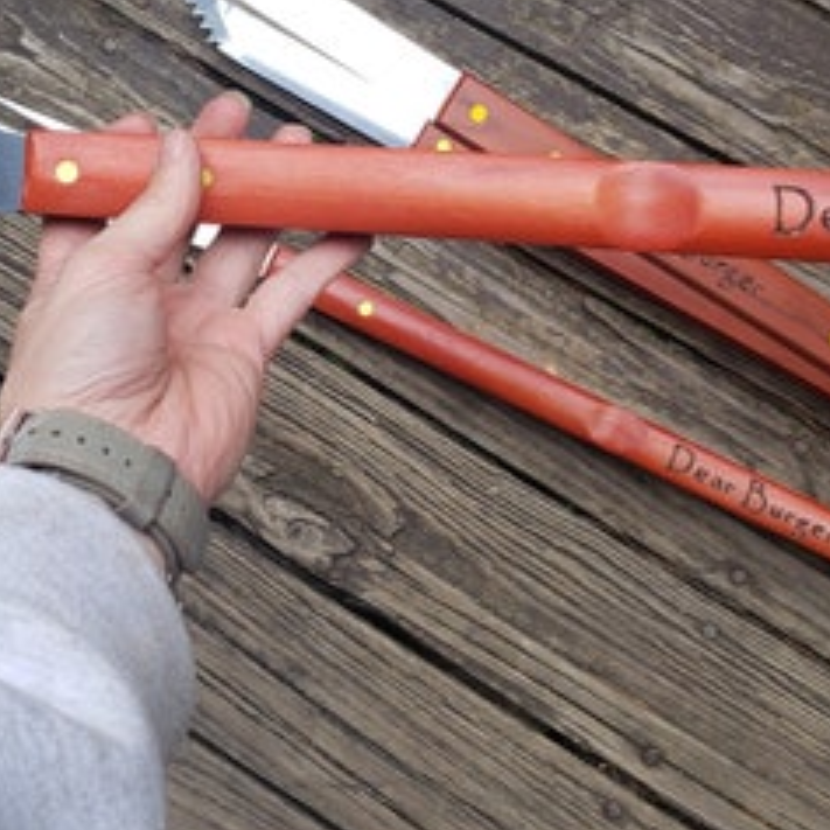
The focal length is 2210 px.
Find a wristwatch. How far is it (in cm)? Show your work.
Location: (113, 478)
Edge pixels: (15, 418), (204, 537)
Span in the image = √((204 - 15)² + (537 - 418)²) = 223 px
True span ≈ 5.4 cm
Distance from the camera = focal length × true span / span in the image = 2210 × 5.4 / 223 = 53.5 cm
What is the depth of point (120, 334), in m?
0.560
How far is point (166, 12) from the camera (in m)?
0.746
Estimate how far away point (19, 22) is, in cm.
74.7
